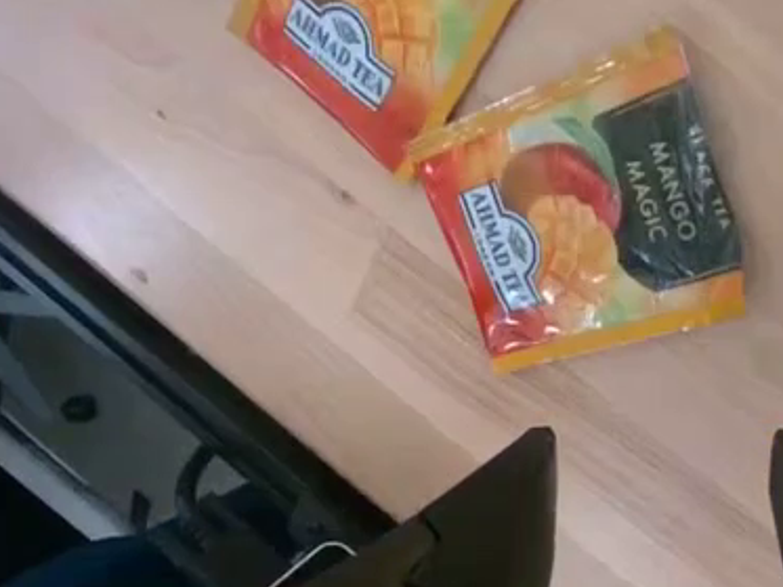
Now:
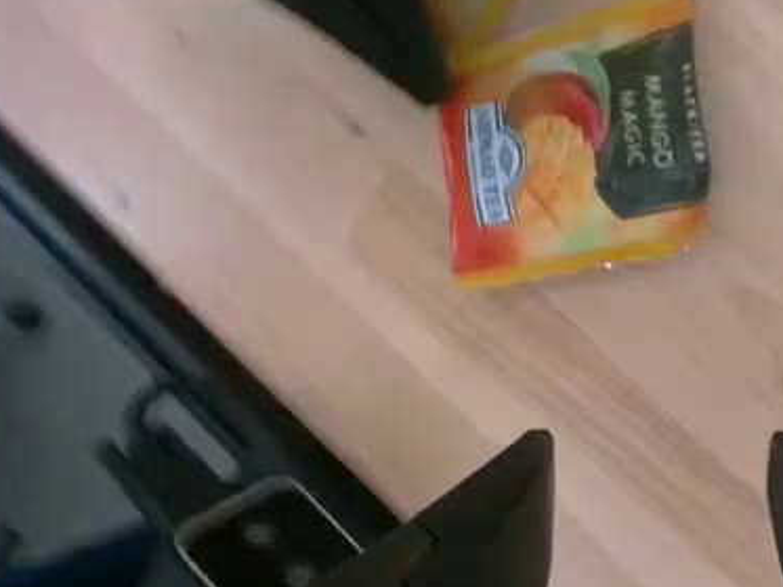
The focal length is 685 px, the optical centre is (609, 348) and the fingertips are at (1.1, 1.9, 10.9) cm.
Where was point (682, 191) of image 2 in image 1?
[713, 258]
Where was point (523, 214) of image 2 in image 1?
[551, 298]
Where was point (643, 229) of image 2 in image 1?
[678, 300]
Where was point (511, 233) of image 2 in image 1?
[542, 316]
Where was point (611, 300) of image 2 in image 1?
[645, 370]
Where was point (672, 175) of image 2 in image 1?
[699, 244]
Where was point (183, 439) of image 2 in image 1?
[235, 512]
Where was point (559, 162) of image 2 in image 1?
[576, 244]
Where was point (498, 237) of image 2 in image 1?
[529, 320]
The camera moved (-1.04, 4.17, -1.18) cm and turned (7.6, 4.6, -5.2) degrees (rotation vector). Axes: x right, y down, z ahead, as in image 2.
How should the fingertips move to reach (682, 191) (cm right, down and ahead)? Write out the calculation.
Same point in image 1: (713, 258)
Lens distortion: small
Corrected for the turn = (713, 258) rotated by (-7.6, -4.6, 5.2) degrees = (660, 357)
Disparity in y = 357 − 191 = 166 px
Pixels from centre = 357 − 348 = 9 px
Depth = (focal length × move down − pixels from centre × move ahead) ÷ disparity = (685 × 4.17 − 9 × (-1.18)) ÷ 166 = (2856.45 − (-10.62)) ÷ 166 = 2867.07 ÷ 166 = 17.3 cm
Right of the camera = (x − centre x) × depth ÷ focal length = (682 − 609) × 17.3 ÷ 685 = 1.8 cm
Down from the camera = (y − centre y) × depth ÷ focal length = (191 − 348) × 17.3 ÷ 685 = -4.0 cm
Offset = (right, down, depth) − fingertips = (1.8, -4.0, 17.3) − (1.1, 1.9, 10.9) = (0.7, -5.9, 6.4) cm
Is that point where the fingertips would close? no
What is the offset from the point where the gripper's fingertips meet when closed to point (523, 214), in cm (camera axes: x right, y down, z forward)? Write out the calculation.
Same point in image 1: (551, 298)
Lens distortion: small
Corrected for the turn = (551, 298) rotated by (-7.6, -4.6, 5.2) degrees = (496, 381)
Disparity in y = 381 − 214 = 167 px
Pixels from centre = 381 − 348 = 33 px
Depth = (focal length × move down − pixels from centre × move ahead) ÷ disparity = (685 × 4.17 − 33 × (-1.18)) ÷ 167 = (2856.45 − (-38.94)) ÷ 167 = 2895.39 ÷ 167 = 17.3 cm
Right of the camera = (x − centre x) × depth ÷ focal length = (523 − 609) × 17.3 ÷ 685 = -2.2 cm
Down from the camera = (y − centre y) × depth ÷ focal length = (214 − 348) × 17.3 ÷ 685 = -3.4 cm
Offset = (right, down, depth) − fingertips = (-2.2, -3.4, 17.3) − (1.1, 1.9, 10.9) = (-3.3, -5.3, 6.4) cm
Is that point where the fingertips would close? no
